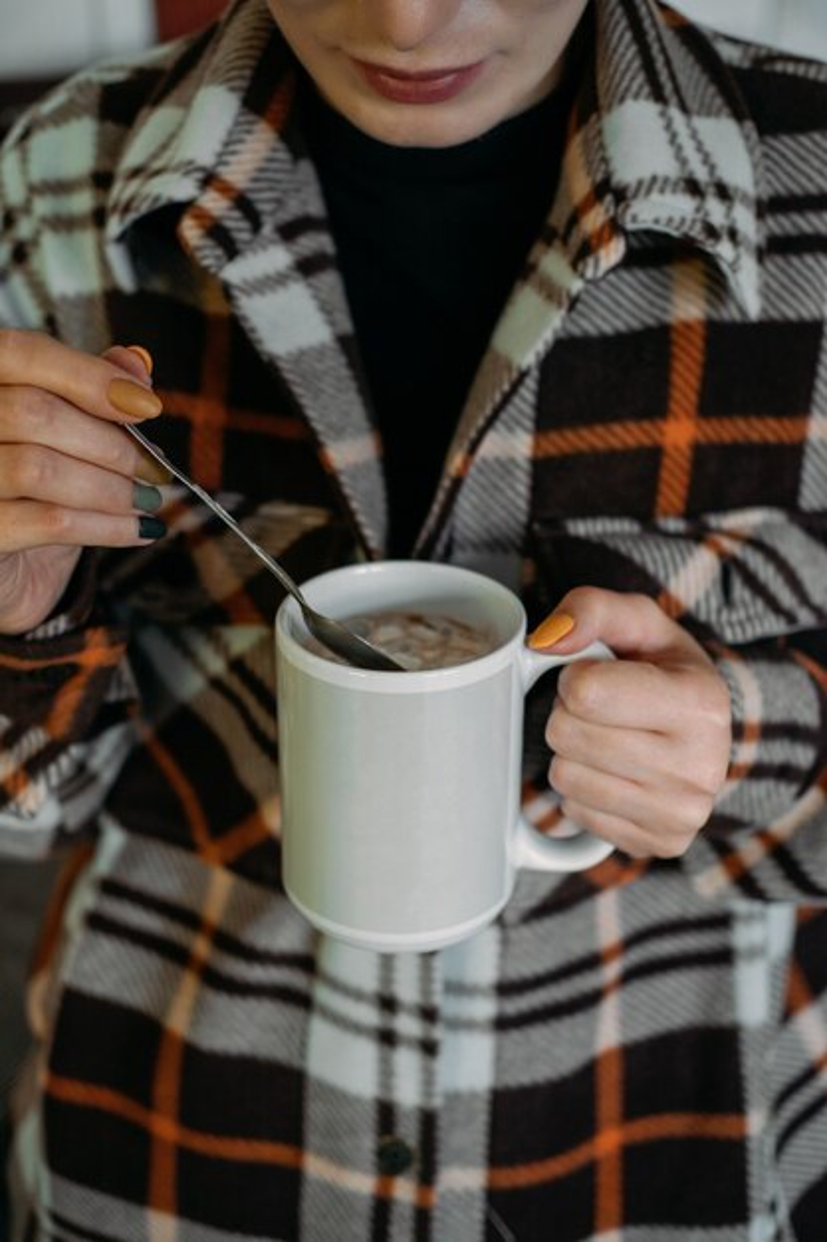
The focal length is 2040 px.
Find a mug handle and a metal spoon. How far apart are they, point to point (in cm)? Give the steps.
Mug handle: pixel (526, 832), depth ≈ 73.7 cm
Metal spoon: pixel (310, 614), depth ≈ 68.8 cm
Gap across the image ≈ 10.9 cm
Depth gap = 73.7 - 68.8 = 4.9 cm
Straight-line distance = sqrt(gap across the image^2 + depth gap^2) = sqrt(10.9^2 + 4.9^2) = 12.0 cm
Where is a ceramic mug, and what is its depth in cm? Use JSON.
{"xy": [411, 768], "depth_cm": 66.6}
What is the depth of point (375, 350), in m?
0.879
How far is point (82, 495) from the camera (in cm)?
71.1
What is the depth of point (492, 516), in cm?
83.7
